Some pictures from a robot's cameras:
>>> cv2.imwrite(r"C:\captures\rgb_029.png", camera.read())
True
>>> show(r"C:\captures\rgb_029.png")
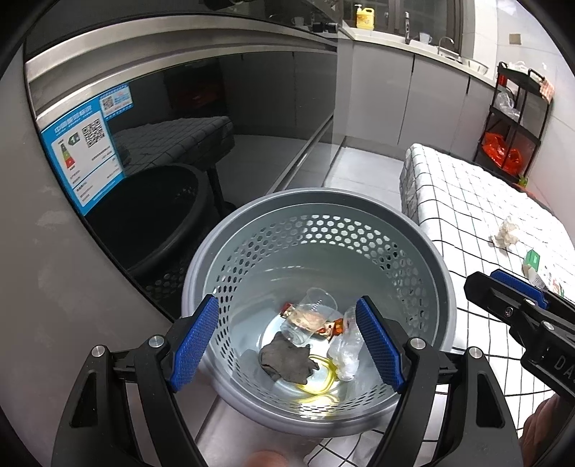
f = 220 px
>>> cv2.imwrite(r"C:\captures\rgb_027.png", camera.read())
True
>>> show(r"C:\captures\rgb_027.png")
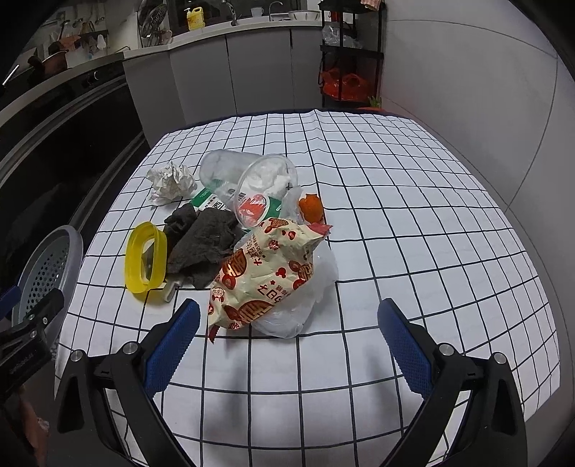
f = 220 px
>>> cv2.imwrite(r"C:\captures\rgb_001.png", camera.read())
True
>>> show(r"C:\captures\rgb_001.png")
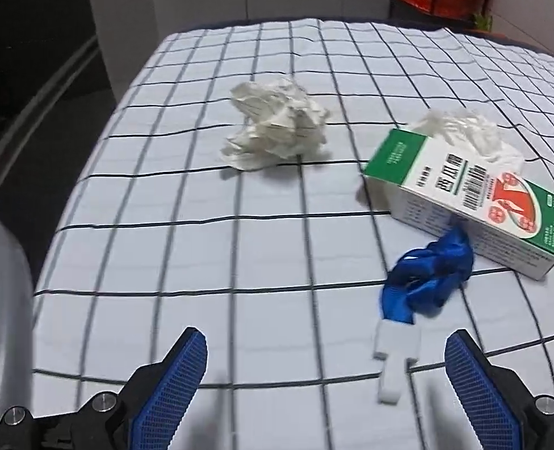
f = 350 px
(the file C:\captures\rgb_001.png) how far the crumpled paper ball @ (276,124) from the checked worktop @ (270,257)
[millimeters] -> 74mm
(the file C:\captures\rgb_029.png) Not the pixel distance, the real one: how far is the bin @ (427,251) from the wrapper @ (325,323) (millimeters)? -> 247mm
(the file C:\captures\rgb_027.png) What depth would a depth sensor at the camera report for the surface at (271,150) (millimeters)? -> 356mm
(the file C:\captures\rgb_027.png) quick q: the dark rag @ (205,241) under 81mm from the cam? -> no
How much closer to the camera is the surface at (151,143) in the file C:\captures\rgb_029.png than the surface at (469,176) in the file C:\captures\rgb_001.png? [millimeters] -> 38mm
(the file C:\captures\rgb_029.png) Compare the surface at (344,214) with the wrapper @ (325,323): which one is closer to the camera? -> the surface at (344,214)
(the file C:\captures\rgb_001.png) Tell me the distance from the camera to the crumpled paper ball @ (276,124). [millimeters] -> 191mm
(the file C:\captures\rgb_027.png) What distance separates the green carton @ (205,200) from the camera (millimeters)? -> 245mm
